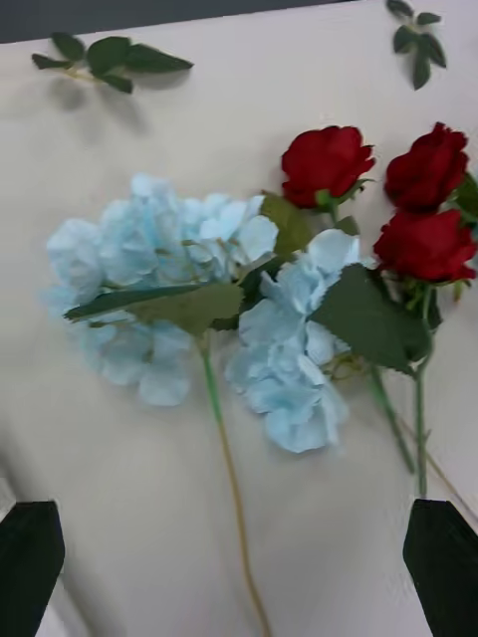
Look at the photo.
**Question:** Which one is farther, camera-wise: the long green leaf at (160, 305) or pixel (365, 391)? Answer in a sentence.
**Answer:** I think pixel (365, 391).

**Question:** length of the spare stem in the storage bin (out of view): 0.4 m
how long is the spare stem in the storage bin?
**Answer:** 0.4 m

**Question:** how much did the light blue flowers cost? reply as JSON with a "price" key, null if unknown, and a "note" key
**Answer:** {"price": null, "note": "can't tell the price from the photo"}

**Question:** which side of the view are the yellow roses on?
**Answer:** The roses are red, not yellow, and they're on the right side.

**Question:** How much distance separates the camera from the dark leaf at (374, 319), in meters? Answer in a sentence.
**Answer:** It's 0.258m away.

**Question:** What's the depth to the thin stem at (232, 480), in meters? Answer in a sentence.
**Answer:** The camera is 0.283m from the thin stem at (232, 480).

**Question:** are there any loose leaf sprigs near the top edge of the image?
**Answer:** Yes, two of them.

